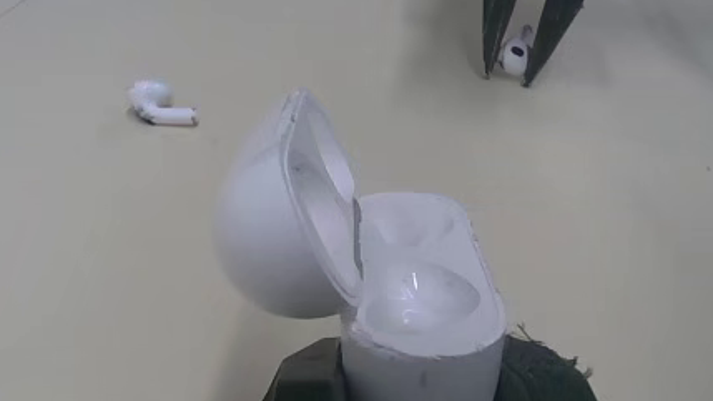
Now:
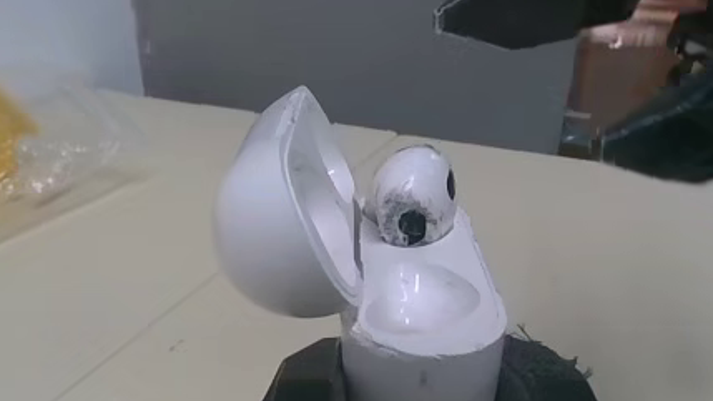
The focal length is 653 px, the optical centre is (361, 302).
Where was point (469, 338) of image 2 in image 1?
moved
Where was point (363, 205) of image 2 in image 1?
moved
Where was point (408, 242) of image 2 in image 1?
moved
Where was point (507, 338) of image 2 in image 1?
on the gripper
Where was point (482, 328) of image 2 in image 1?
moved
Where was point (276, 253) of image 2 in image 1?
moved
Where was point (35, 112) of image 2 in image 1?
out of view
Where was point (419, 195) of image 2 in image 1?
moved
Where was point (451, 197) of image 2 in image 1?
moved
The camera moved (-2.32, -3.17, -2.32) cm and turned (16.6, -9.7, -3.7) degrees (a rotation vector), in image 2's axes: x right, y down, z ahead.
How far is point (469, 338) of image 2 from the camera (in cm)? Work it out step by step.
Match in image 1: it moved, so can't triangulate
Depth ≈ 7.5 cm
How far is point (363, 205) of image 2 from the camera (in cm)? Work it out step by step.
Match in image 1: it moved, so can't triangulate
Depth ≈ 8.9 cm
